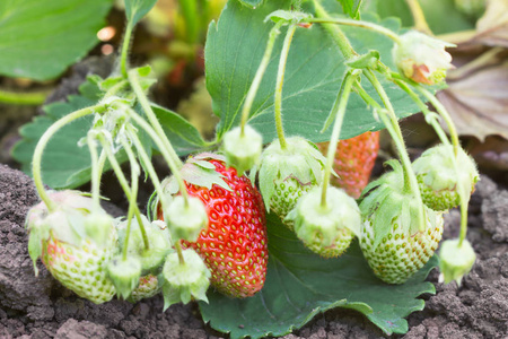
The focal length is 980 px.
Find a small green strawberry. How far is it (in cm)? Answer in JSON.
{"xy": [396, 228], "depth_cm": 24.0}
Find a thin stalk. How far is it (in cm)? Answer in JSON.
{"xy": [400, 146], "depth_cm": 22.3}
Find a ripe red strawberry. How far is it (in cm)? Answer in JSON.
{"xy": [227, 225], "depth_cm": 24.4}
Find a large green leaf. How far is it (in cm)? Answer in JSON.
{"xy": [67, 139], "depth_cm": 31.2}
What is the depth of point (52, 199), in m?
0.226
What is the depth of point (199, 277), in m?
0.224
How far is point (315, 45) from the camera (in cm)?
27.5
